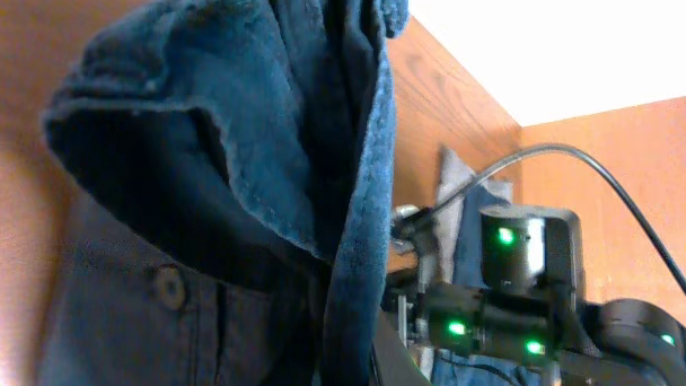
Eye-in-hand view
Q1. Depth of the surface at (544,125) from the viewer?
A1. roughly 38.0 in

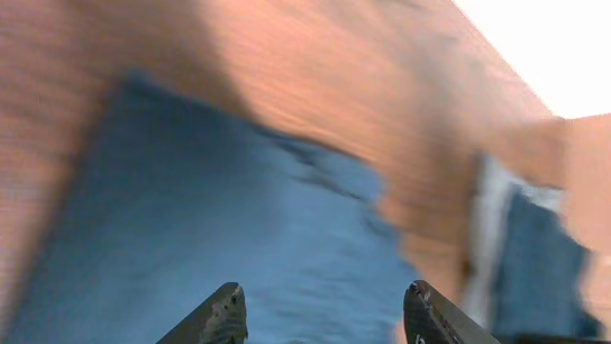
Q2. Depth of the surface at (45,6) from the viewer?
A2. roughly 7.2 in

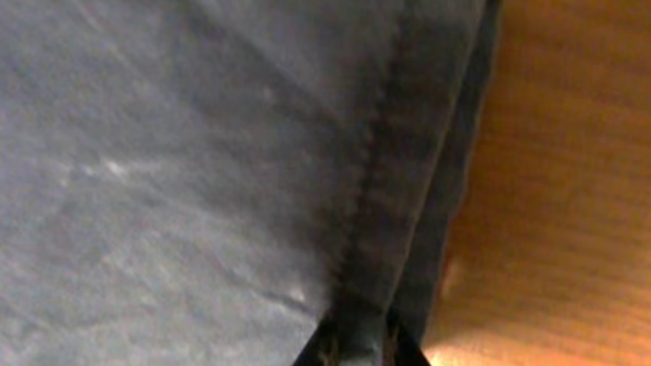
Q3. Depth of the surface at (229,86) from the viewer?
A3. roughly 3.3 in

